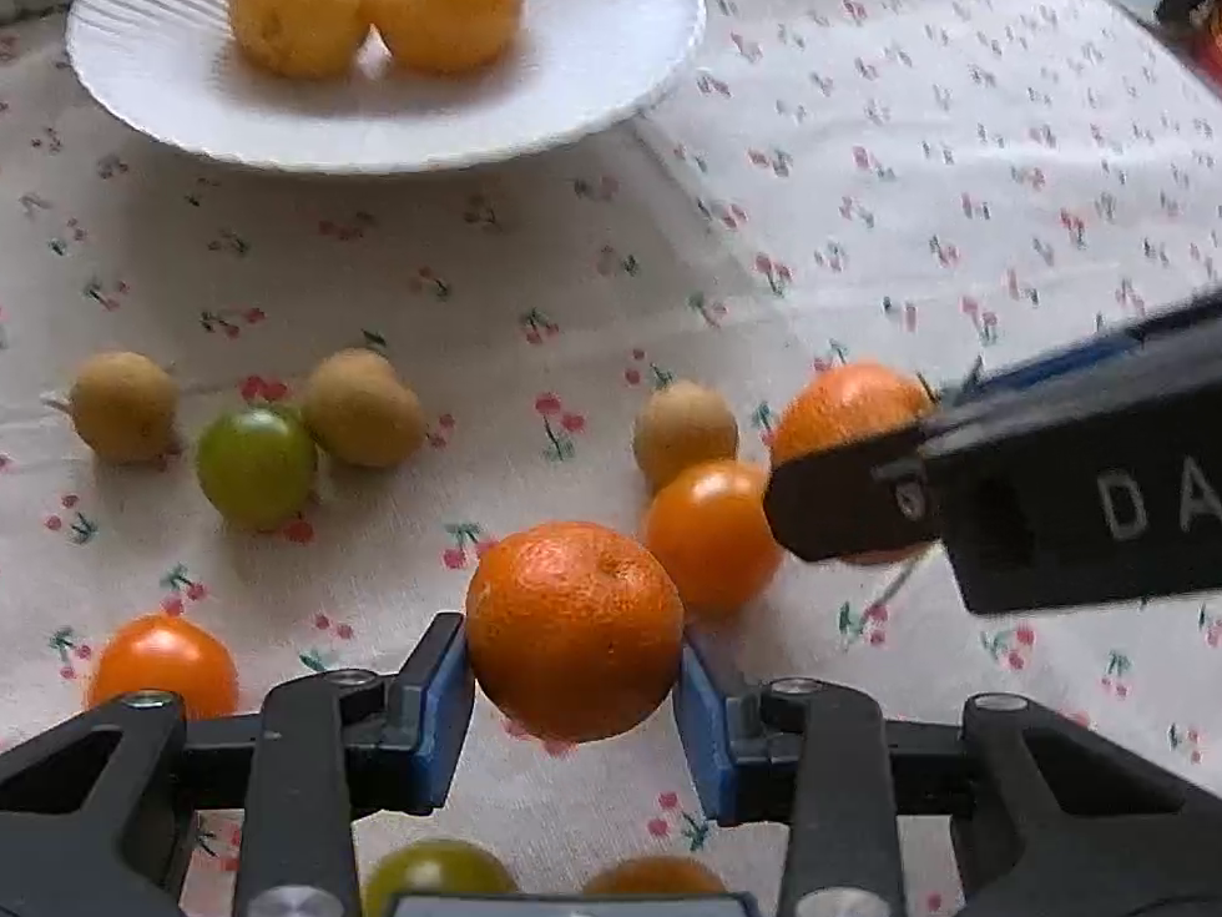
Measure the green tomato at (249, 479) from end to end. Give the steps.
Physical size ≈ 2.7 cm
Endpoints: (236, 526), (270, 408)
Size in the image = √((270 − 236)² + (526 − 408)²) = 123 px
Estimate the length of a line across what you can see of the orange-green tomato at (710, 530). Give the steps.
Physical size ≈ 3.3 cm
Endpoints: (698, 464), (726, 614)
Size in the image = √((726 − 698)² + (614 − 464)²) = 153 px
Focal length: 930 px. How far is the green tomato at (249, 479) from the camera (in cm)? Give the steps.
Distance from the camera = focal length × physical size / size in the image = 930 × 2.7 / 123 = 20.4 cm
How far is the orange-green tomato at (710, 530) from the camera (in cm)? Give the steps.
Distance from the camera = focal length × physical size / size in the image = 930 × 3.3 / 153 = 20.1 cm
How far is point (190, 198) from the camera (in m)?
0.265
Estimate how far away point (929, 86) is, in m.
0.371
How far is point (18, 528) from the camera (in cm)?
19.6
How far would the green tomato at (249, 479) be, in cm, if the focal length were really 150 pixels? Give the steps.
Distance from the camera = focal length × physical size / size in the image = 150 × 2.7 / 123 = 3.3 cm
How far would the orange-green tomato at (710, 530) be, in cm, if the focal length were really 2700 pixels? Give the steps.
Distance from the camera = focal length × physical size / size in the image = 2700 × 3.3 / 153 = 58.2 cm
